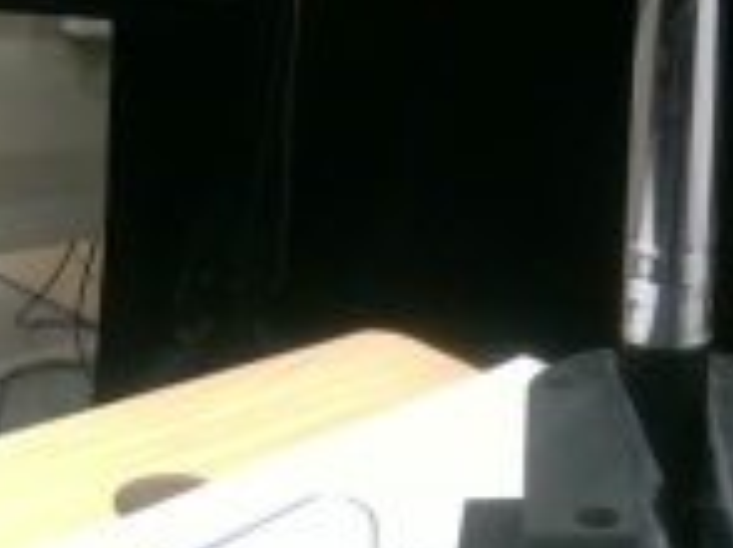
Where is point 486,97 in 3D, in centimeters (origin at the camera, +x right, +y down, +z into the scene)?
(15.0, -21.5, 134.3)

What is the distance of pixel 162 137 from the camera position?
140.0cm

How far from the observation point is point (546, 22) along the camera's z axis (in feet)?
4.204

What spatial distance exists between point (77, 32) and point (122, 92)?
0.462 meters

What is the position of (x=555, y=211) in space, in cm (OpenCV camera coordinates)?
(22.9, -7.5, 129.4)

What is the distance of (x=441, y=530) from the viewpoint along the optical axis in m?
0.446

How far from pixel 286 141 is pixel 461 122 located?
0.259 metres

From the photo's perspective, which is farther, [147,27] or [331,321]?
[331,321]

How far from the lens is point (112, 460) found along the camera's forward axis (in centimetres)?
49.5

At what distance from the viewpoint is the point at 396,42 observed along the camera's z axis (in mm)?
1422

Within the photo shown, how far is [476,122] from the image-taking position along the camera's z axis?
4.445ft

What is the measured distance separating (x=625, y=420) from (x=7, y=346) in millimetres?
2049

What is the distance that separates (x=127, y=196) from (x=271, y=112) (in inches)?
8.55

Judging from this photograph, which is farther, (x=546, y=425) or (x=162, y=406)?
(x=162, y=406)

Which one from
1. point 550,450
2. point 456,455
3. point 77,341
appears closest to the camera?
point 550,450

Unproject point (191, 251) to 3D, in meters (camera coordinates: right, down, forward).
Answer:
(-0.223, -0.026, 1.508)

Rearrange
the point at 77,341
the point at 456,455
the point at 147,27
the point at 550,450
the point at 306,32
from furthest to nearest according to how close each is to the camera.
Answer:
the point at 77,341 > the point at 306,32 > the point at 147,27 > the point at 456,455 > the point at 550,450

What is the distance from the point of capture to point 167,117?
54.75 inches

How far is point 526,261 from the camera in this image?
1328 millimetres

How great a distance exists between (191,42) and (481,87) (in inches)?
13.57

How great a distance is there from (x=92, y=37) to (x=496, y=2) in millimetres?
725

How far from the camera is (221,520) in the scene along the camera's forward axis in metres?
0.427
